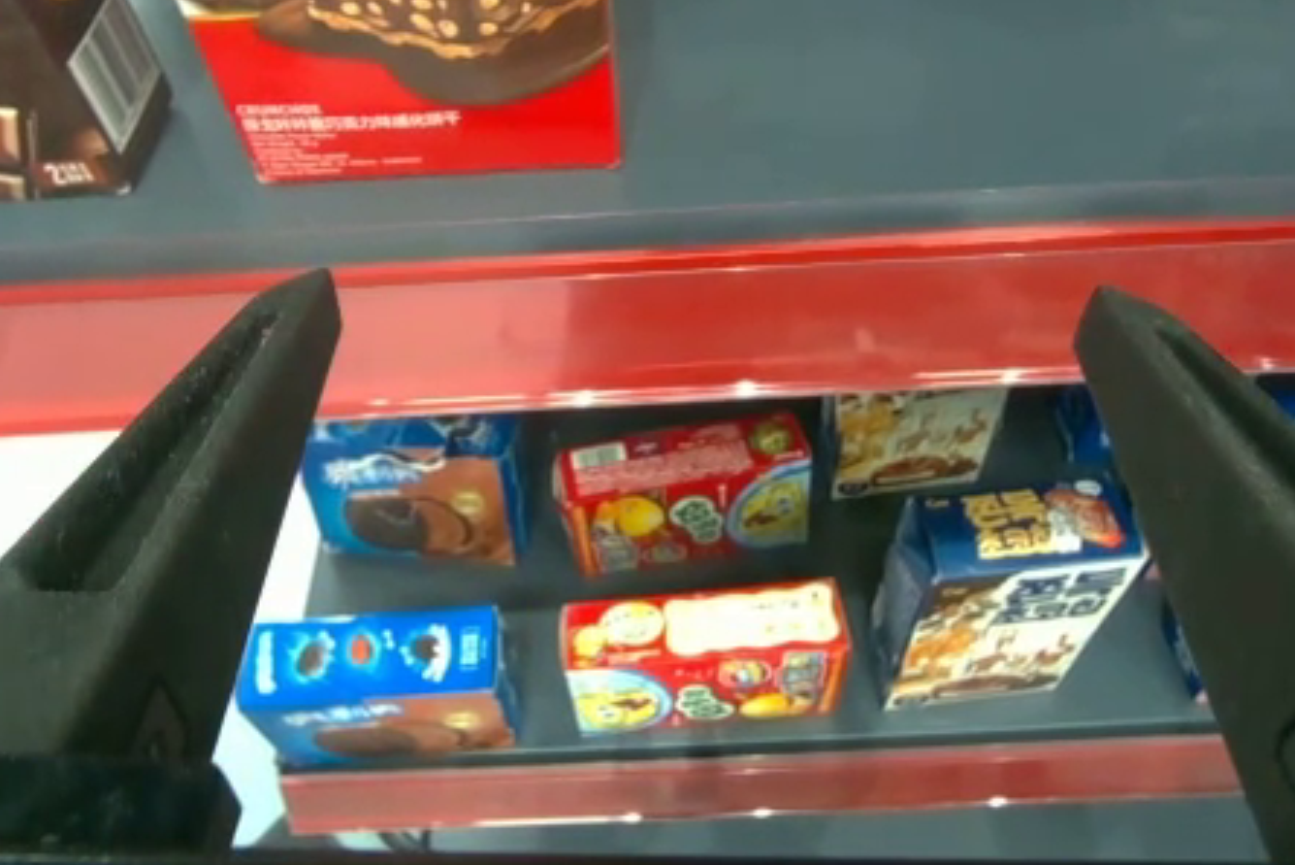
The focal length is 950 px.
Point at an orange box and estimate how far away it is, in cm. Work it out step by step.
Position in the image: (694, 659)
Opposite edges: (566, 670), (847, 644)
Span in pixels = √((847 − 566)² + (670 − 644)²) = 282 px
Physical span ≈ 14.4 cm
Distance = focal length × physical span ÷ span in pixels = 950 × 14.4 ÷ 282 = 48.5 cm
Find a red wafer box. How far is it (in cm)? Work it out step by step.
Position in the image: (673, 496)
Opposite edges: (565, 512), (806, 475)
Span in pixels = √((806 − 565)² + (512 − 475)²) = 244 px
Physical span ≈ 14.1 cm
Distance = focal length × physical span ÷ span in pixels = 950 × 14.1 ÷ 244 = 54.9 cm
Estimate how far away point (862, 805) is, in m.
0.559
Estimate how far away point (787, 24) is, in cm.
27.8
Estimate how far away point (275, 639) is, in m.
0.492
